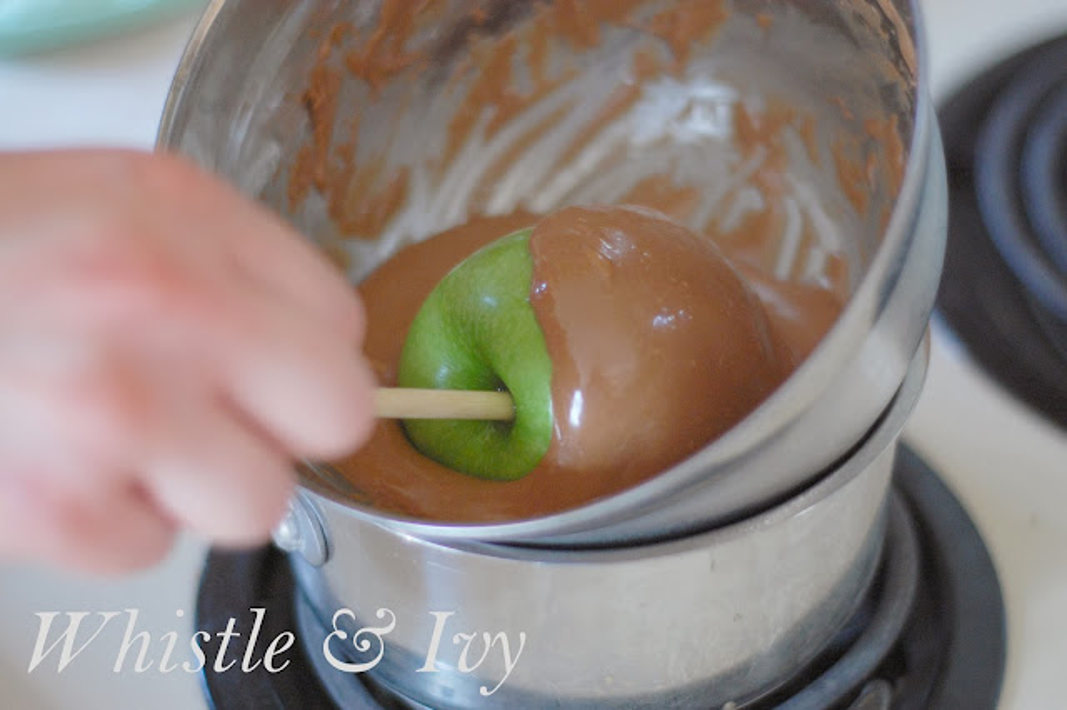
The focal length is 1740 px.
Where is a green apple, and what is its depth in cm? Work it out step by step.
Position in the image: (482, 359)
Edges: (482, 249), (482, 475)
Size in the image = 475 - 249 = 226 px
Physical size ~ 6.0 cm
Distance = focal length * physical size / size in the image = 1740 * 6.0 / 226 = 46.2 cm
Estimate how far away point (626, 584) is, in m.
0.384
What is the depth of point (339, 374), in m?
0.300
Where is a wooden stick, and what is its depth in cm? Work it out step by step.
Position in the image: (442, 404)
Edges: (374, 402), (514, 407)
Size in the image = sqrt((514 - 374)**2 + (407 - 402)**2) = 140 px
Physical size ~ 3.3 cm
Distance = focal length * physical size / size in the image = 1740 * 3.3 / 140 = 41.0 cm
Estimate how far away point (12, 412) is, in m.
0.284
